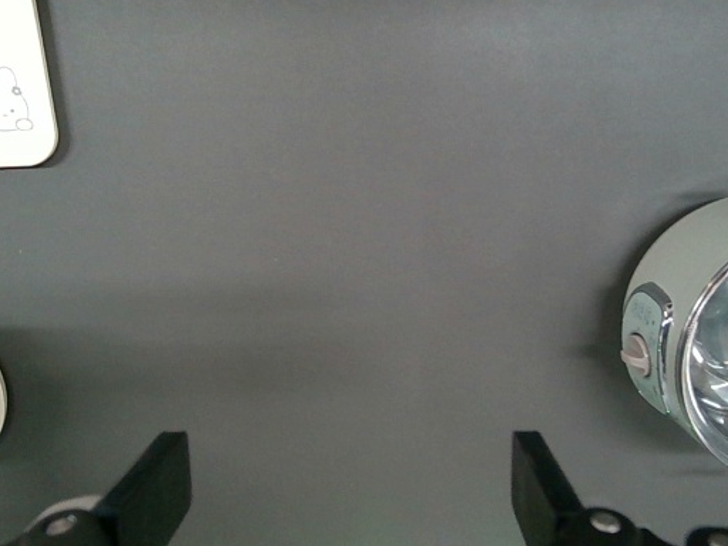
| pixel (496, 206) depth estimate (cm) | 55.6 |
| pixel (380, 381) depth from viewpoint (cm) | 61.4 |
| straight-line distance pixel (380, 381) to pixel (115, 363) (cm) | 30.0 |
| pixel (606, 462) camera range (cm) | 62.3 |
